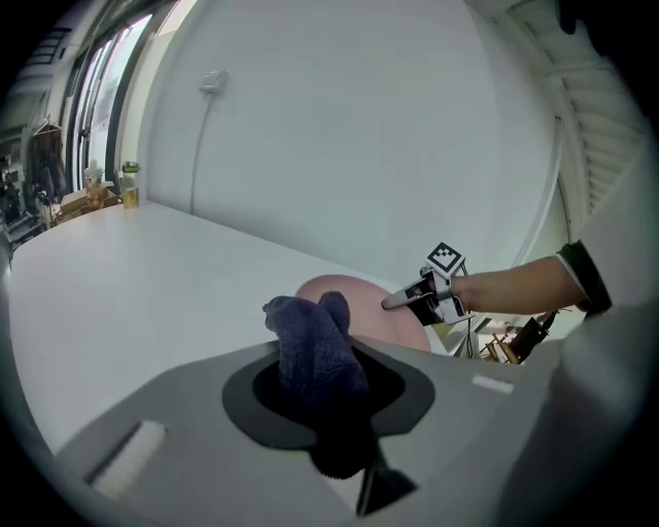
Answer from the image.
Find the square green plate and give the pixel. Not visible.
As seen in the photo, which lies farther from the camera: the surface at (434, 208) or the surface at (412, 162)? The surface at (434, 208).
Find a plate and give the pixel. (355, 310)
What's the depth to the surface at (213, 233)? A rough figure will do. Say it as you would aloud. Forty-one centimetres.
